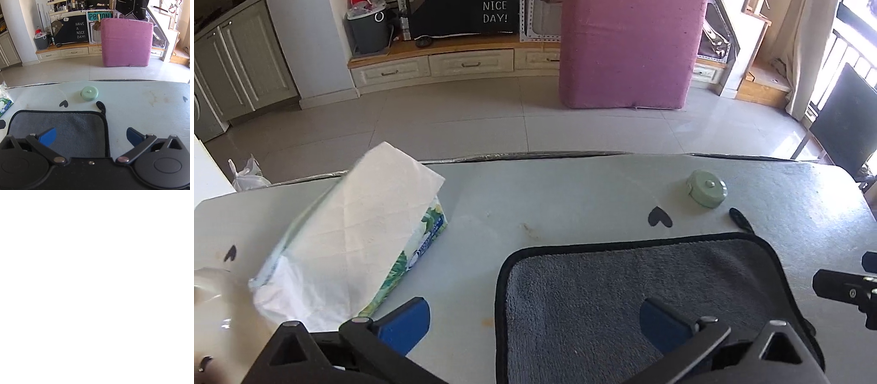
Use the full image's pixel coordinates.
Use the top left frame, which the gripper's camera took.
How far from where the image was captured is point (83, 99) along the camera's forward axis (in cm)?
31.8

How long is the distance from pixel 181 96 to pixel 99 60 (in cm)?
157.6

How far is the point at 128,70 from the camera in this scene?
5.151 feet

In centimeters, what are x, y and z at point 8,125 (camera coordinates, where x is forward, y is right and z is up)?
(24.5, -26.4, -9.0)

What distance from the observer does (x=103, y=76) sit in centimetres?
150.1

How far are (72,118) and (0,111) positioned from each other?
276mm

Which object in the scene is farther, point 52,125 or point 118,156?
point 52,125

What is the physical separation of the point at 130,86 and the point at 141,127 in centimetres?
14.3

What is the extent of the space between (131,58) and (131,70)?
0.651 feet

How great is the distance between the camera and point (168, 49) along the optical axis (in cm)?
156.4

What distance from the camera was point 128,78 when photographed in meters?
1.463

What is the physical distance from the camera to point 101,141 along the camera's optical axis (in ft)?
0.723

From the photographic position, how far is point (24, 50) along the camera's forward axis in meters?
1.639

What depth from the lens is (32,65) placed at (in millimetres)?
1872

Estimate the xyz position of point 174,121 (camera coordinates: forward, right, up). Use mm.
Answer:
(248, 234, -74)

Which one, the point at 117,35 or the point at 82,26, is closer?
the point at 117,35

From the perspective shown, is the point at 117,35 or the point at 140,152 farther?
the point at 117,35
